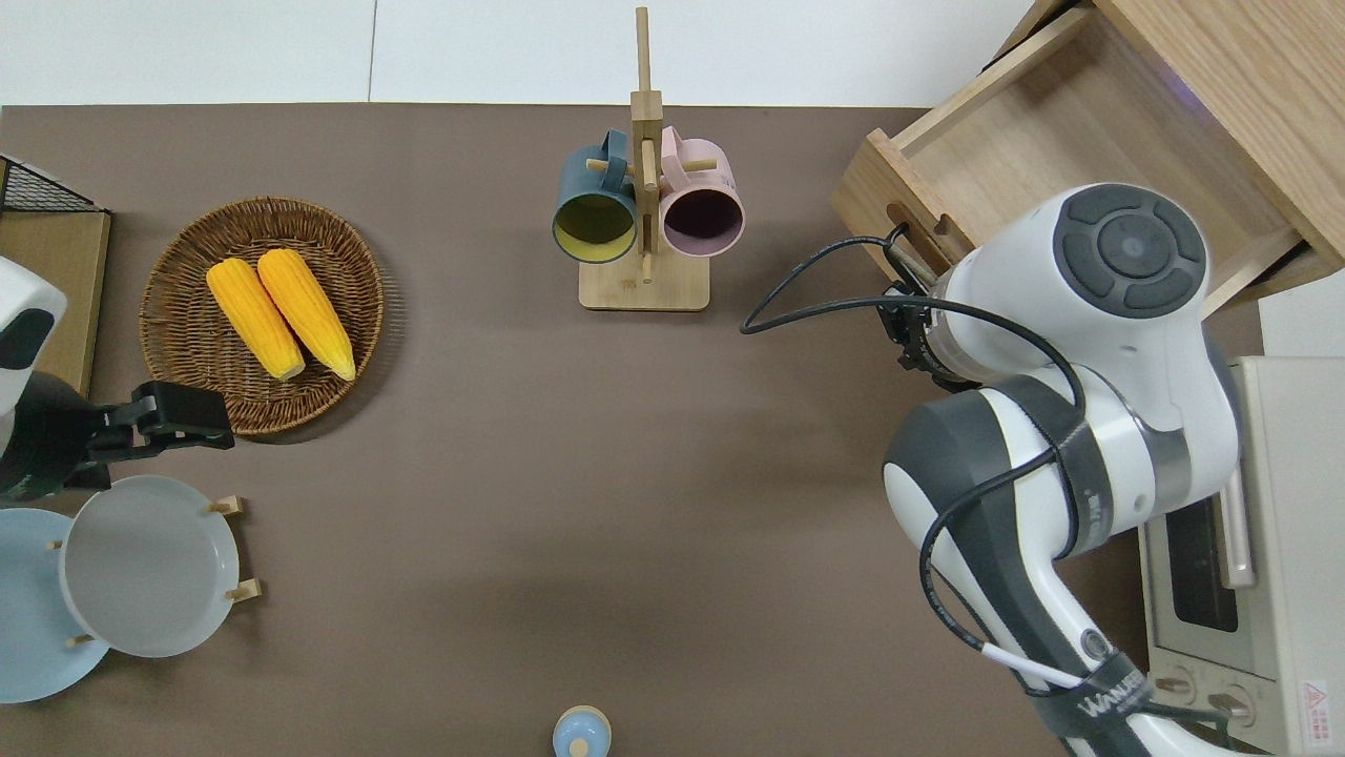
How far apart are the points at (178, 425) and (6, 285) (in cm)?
11.9
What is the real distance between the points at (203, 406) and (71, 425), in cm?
8.1
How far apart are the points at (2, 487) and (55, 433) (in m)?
0.033
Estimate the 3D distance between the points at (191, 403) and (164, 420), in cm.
2.6
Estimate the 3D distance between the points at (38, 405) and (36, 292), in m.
0.069
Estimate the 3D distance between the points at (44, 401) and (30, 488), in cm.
4.7
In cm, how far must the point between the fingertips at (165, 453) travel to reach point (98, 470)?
4.3
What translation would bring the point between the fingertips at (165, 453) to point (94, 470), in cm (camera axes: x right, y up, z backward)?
-4.0, -1.0, 1.3
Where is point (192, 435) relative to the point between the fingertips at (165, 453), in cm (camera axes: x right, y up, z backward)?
5.1, 1.7, 4.8
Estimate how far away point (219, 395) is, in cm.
47.7
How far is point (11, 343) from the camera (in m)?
0.340
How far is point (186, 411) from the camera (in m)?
0.446
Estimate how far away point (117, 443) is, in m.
0.434
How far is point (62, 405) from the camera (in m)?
0.392
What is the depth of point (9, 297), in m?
0.340
